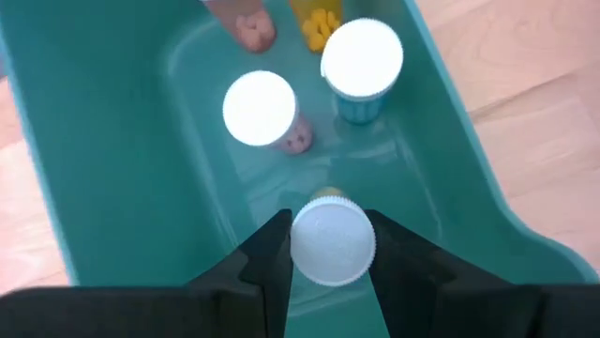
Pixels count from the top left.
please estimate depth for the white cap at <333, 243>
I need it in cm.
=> 9.1 cm
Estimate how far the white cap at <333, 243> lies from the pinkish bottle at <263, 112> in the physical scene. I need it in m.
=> 0.049 m
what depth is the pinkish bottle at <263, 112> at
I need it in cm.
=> 10.3 cm
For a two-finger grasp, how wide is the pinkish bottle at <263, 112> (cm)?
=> 2.5 cm
